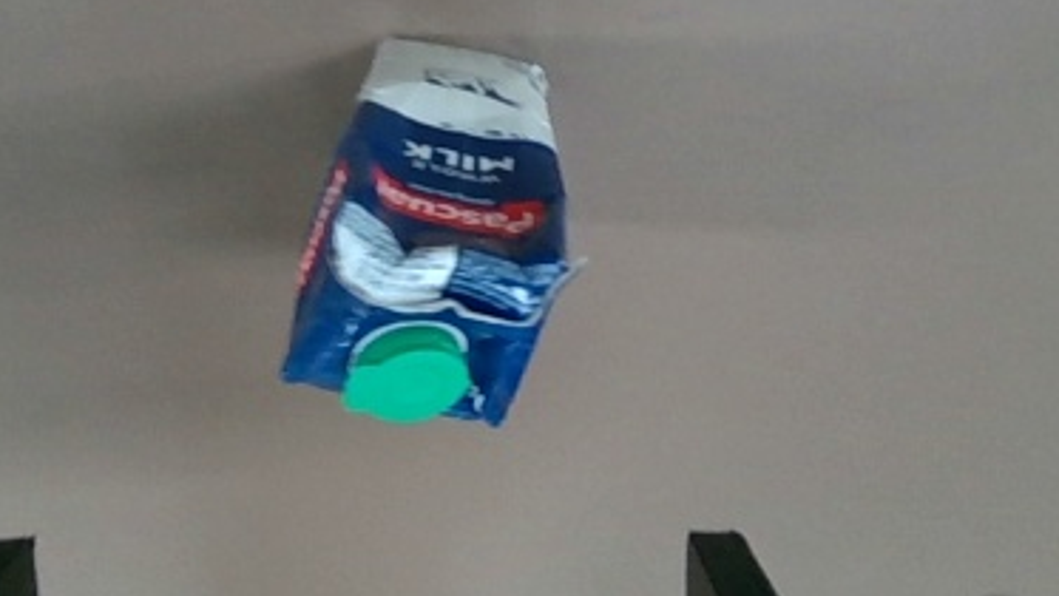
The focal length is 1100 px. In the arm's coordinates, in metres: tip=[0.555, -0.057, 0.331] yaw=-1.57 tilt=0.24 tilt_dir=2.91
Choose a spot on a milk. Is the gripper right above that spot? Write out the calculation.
Milk: pixel (430, 271)
Going straight down, the gripper lands at: (441, 56)
Gap right in the image ≈ 0.003 m
Gap up in the image ≈ -0.020 m
Image right, in the arm's axes = (cos(yaw), sin(yaw)) = (cos(-1.57), sin(-1.57)) = (0.001, -1.000)
Image up, in the arm's axes = (-sin(yaw), cos(yaw)) = (1.000, 0.001)
Move = gap right × image right + gap up × image up = 0.003 × (0.001, -1.000) + (-0.020) × (1.000, 0.001) = (-0.020, -0.003) m
New position = tip + move = (0.555, -0.057) + (-0.020, -0.003) = (0.535, -0.060) m
Length of the move = √((-0.020)² + (-0.003)²) = 0.02022 m
Lined up (within 0.02 m)? 0.02022 ≥ 0.02, so no
